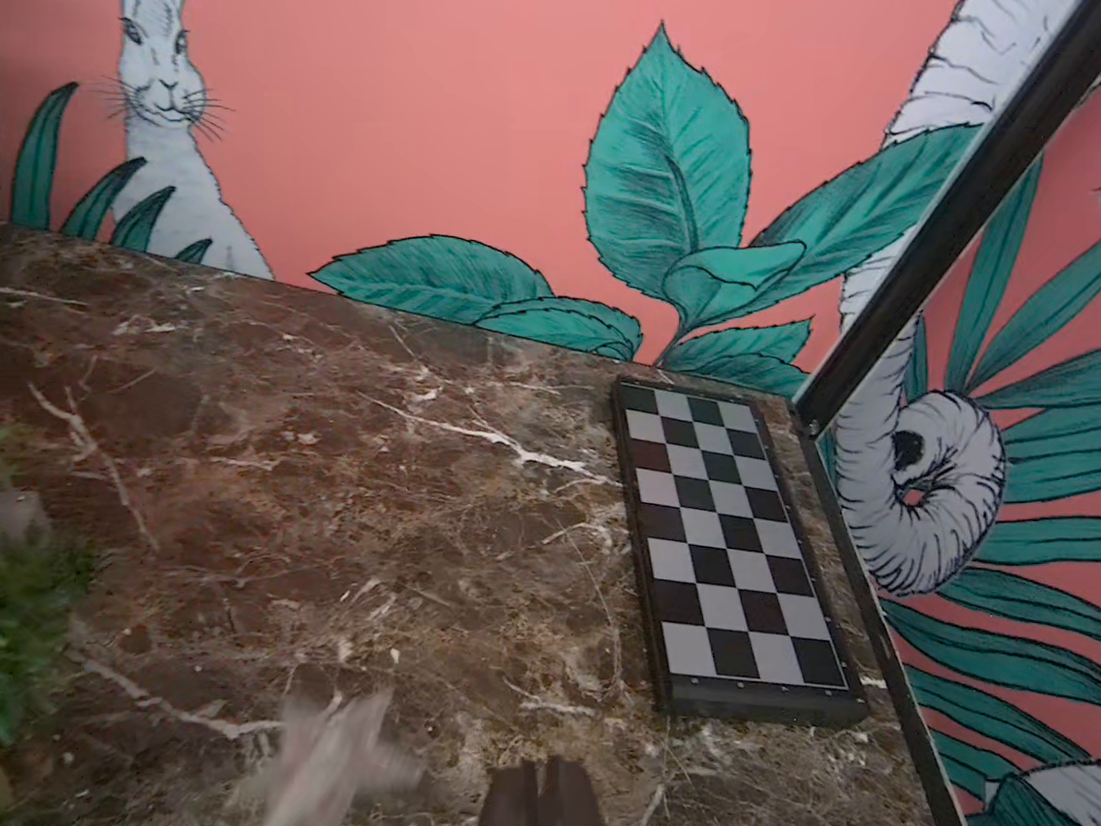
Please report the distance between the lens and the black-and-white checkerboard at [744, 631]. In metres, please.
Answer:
0.437 metres
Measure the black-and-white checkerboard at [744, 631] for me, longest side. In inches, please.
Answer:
10.7 inches
